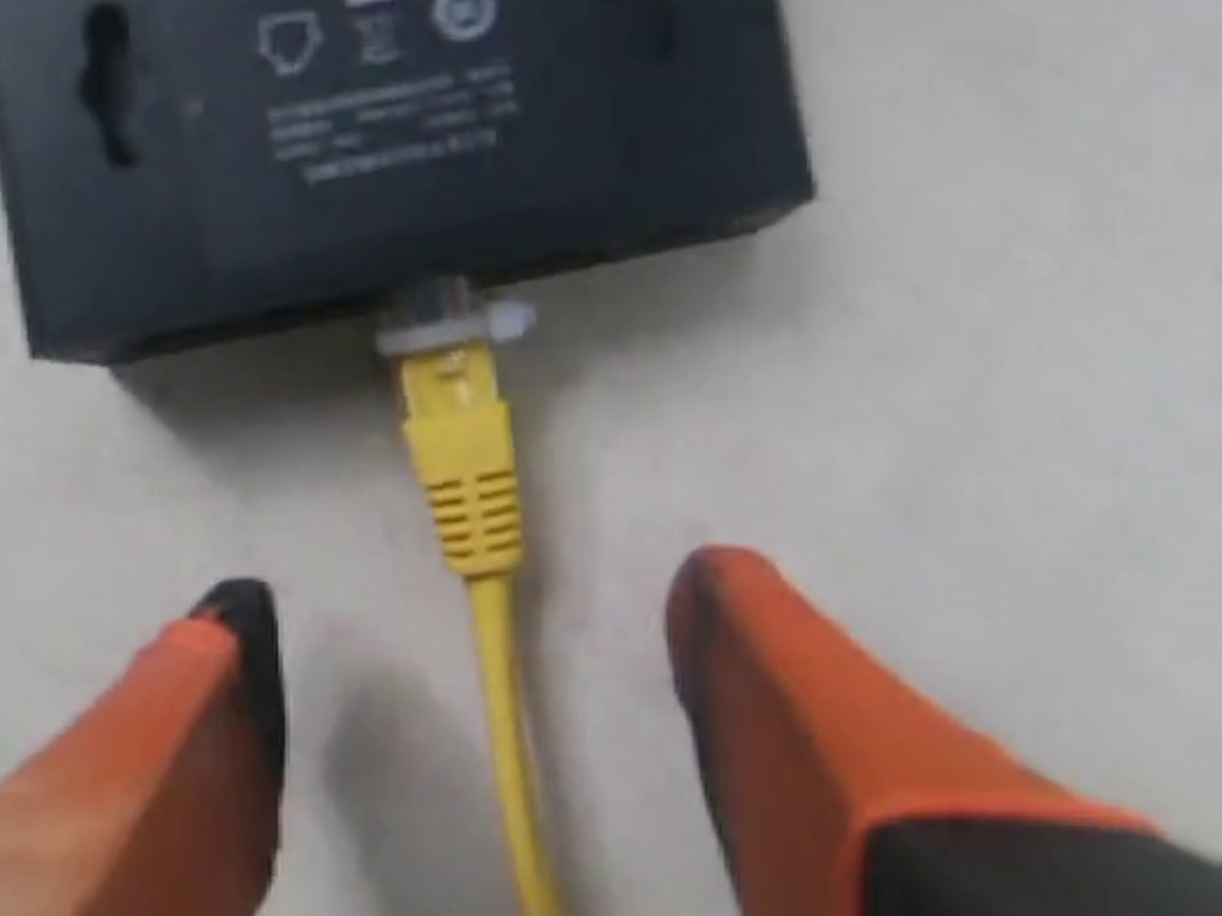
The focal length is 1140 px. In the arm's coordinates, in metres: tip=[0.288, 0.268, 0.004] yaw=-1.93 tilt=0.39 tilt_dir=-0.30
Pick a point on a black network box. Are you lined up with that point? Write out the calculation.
Black network box: at (376, 73)
Going straight down, the gripper lands at: (491, 654)
Error right in the image ≈ -0.012 m
Error up in the image ≈ 0.061 m
Image right, in the arm's axes = (cos(yaw), sin(yaw)) = (cos(-1.93), sin(-1.93)) = (-0.352, -0.936)
Image up, in the arm's axes = (-sin(yaw), cos(yaw)) = (0.936, -0.352)
Move = error right · image right + error up · image up = -0.012 · (-0.352, -0.936) + 0.061 · (0.936, -0.352) = (0.061, -0.010) m
New position = tip + move = (0.288, 0.268) + (0.061, -0.010) = (0.349, 0.258) m
Length of the move = √(0.061² + (-0.010)²) = 0.062 m
Lined up (within 0.02 m)? 0.062 ≥ 0.02, so no
